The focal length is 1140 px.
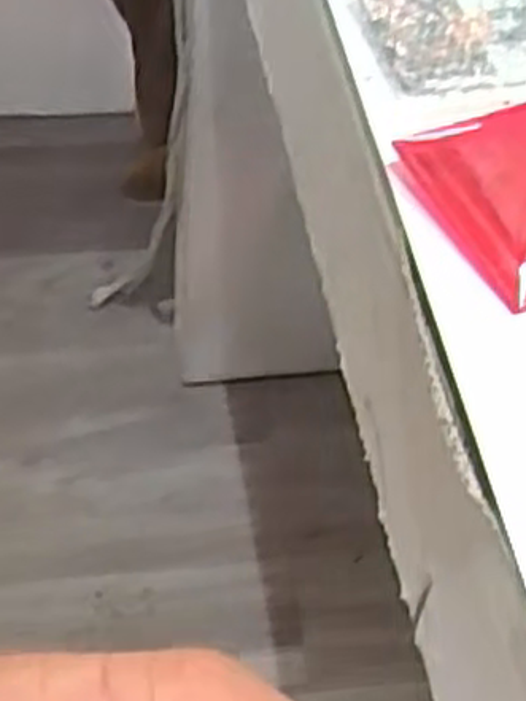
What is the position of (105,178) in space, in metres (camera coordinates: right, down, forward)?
(-0.216, -0.234, 1.567)

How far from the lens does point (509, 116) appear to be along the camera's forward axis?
0.46m

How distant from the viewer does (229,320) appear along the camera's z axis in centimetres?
136.6

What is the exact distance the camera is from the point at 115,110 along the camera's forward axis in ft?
5.09

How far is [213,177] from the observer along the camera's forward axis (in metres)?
1.24

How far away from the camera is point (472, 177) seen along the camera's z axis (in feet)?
1.40

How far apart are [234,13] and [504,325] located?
68.9cm

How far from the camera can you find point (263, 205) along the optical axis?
1.24 meters

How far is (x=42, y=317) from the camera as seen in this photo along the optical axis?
145.7 centimetres

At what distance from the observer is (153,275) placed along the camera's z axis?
1.40m

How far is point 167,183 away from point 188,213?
0.324 feet

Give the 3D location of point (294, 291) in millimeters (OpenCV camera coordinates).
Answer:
(36, -67, 1301)

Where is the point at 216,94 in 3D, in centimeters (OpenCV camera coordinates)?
(-4.6, -25.2, 113.6)

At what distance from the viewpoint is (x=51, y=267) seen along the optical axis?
1.47 m
